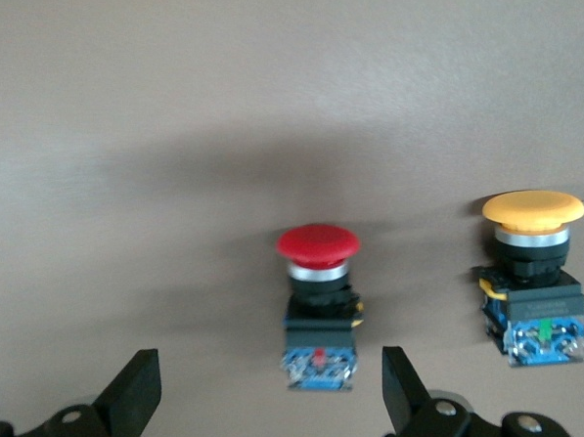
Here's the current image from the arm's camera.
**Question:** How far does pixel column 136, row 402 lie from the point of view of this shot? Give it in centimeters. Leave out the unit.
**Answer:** 12.8

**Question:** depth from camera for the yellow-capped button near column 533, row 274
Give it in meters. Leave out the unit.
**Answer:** 0.162

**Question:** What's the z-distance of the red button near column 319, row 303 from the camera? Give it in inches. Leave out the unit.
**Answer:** 7.0

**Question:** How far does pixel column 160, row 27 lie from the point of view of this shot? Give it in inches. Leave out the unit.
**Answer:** 7.0

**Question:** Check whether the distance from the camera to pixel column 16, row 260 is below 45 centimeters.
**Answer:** yep

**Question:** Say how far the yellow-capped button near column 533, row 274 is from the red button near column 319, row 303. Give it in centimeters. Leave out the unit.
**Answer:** 9.5

